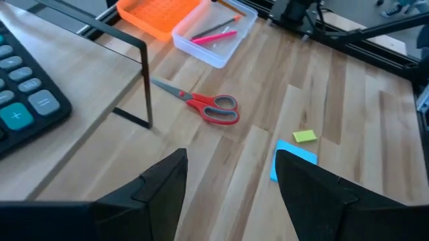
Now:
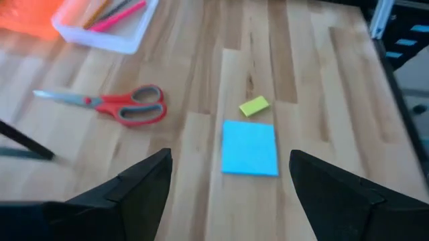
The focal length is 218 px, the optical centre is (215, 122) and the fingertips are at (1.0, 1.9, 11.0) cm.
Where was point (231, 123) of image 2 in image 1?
[284, 143]
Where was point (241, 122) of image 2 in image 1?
[292, 145]
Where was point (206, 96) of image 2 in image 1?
[268, 117]
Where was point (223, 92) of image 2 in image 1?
[282, 117]
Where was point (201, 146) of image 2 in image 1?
[257, 153]
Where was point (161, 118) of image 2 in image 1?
[233, 123]
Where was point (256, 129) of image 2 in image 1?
[302, 154]
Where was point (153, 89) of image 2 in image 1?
[231, 99]
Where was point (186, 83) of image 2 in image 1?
[255, 102]
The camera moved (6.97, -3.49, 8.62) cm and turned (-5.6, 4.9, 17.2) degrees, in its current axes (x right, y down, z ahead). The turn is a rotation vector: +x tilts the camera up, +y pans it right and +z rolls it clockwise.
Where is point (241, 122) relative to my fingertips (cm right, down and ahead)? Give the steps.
In image 1: (292, 145)
Lens distortion: small
With the camera's turn undone = (292, 145) rotated by (5.6, -4.9, -17.2) degrees = (272, 103)
Shift in x = 272 - 241 = 31 px
Pixels from centre = 272 - 215 = 57 px
Depth = (focal length × move right - pixels from centre × move ahead) / shift = (218 × 6.97 - 57 × 8.62) / 31 = (1519.46 - 491.34) / 31 = 1028.12 / 31 = 33.2 cm
Right of the camera = (x - centre x) × depth / focal length = (241 - 215) × 33.2 / 218 = 4.0 cm
Down from the camera = (y - centre y) × depth / focal length = (122 - 122) × 33.2 / 218 = 0.0 cm
Offset = (right, down, depth) - fingertips = (4.0, 0.0, 33.2) - (1.0, 1.9, 11.0) = (3.0, -1.9, 22.2) cm
Between the fingers? no
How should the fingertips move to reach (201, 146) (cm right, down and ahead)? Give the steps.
In image 1: (257, 153)
Lens distortion: small
With the camera's turn undone = (257, 153) rotated by (5.6, -4.9, -17.2) degrees = (242, 121)
Shift in x = 242 - 201 = 41 px
Pixels from centre = 242 - 215 = 27 px
Depth = (focal length × move right - pixels from centre × move ahead) / shift = (218 × 6.97 - 27 × 8.62) / 41 = (1519.46 - 232.74) / 41 = 1286.72 / 41 = 31.4 cm
Right of the camera = (x - centre x) × depth / focal length = (201 - 215) × 31.4 / 218 = -2.0 cm
Down from the camera = (y - centre y) × depth / focal length = (146 - 122) × 31.4 / 218 = 3.5 cm
Offset = (right, down, depth) - fingertips = (-2.0, 3.5, 31.4) - (1.0, 1.9, 11.0) = (-3.0, 1.6, 20.4) cm
Between the fingers? no
